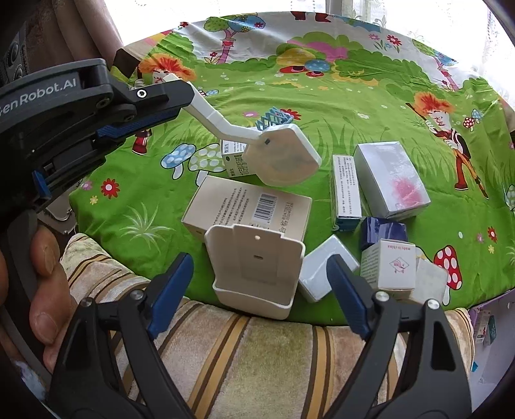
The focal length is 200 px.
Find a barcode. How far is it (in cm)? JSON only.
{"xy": [264, 208], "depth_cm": 15.2}
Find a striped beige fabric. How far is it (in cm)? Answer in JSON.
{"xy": [257, 354], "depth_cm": 10.2}
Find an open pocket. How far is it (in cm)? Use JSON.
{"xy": [254, 270], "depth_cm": 14.3}
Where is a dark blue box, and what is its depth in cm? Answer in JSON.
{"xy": [381, 230], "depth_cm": 15.9}
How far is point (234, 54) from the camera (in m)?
0.38
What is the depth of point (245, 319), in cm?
13.9
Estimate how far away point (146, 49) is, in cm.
27.6
